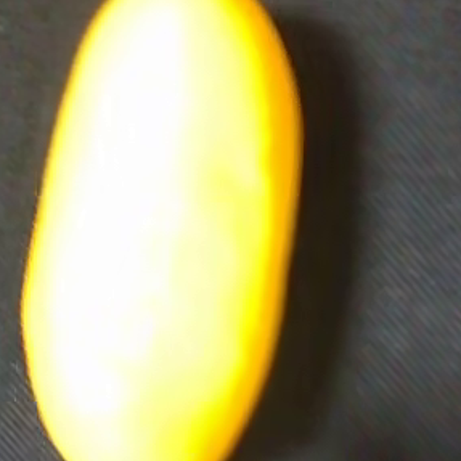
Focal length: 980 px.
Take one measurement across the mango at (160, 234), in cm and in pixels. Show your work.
True size ≈ 5.7 cm
Edges: (37, 211), (289, 259)
Apparent size = sqrt((289 - 37)^2 + (259 - 211)^2) = 257 px
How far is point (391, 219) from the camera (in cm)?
24.6
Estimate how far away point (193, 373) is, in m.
0.201
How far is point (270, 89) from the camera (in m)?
0.199
